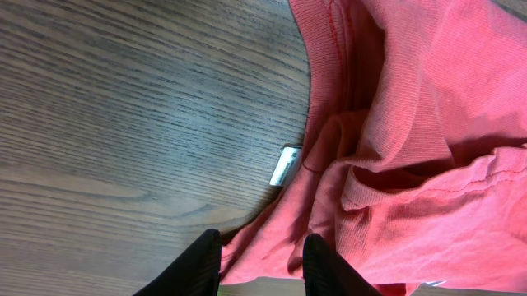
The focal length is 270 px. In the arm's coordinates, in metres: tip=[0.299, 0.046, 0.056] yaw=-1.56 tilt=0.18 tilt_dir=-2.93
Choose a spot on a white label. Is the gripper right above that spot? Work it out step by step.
White label: at (288, 164)
Going straight down, the gripper lands at: (258, 138)
Offset right in the image ≈ 0.018 m
Offset up in the image ≈ -0.020 m
Image right, in the arm's axes = (cos(yaw), sin(yaw)) = (cos(-1.56), sin(-1.56)) = (0.011, -1.000)
Image up, in the arm's axes = (-sin(yaw), cos(yaw)) = (1.000, 0.011)
Move = offset right · image right + offset up · image up = 0.018 · (0.011, -1.000) + (-0.020) · (1.000, 0.011) = (-0.020, -0.018) m
Goal = tip + move = (0.299, 0.046) + (-0.020, -0.018) = (0.279, 0.028) m
Length of the move = √((-0.020)² + (-0.018)²) = 0.027 m
Lined up (within 0.02 m)? 0.027 ≥ 0.02, so no
